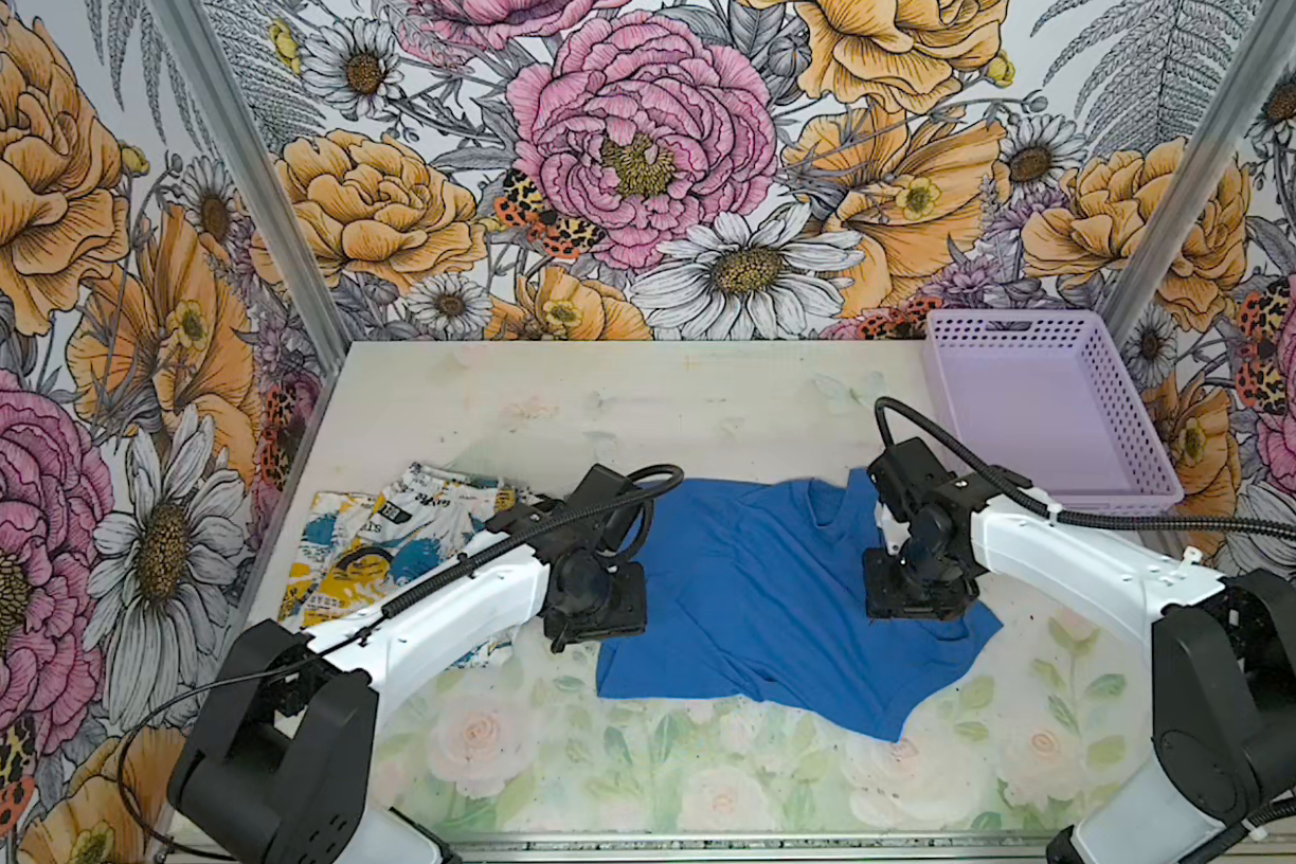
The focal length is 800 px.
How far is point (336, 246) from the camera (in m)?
1.13
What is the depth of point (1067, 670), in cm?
91.2
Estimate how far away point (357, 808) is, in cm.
47.1
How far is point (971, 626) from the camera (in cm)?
92.3
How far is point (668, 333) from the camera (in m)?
1.26
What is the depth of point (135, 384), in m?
0.82
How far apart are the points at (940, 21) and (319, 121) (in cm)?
74.9
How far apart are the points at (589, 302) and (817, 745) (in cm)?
70.0
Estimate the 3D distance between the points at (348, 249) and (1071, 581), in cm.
100.9
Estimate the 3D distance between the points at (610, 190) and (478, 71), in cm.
21.4
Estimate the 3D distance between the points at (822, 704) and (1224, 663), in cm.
47.5
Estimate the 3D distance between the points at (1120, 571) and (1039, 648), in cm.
44.8
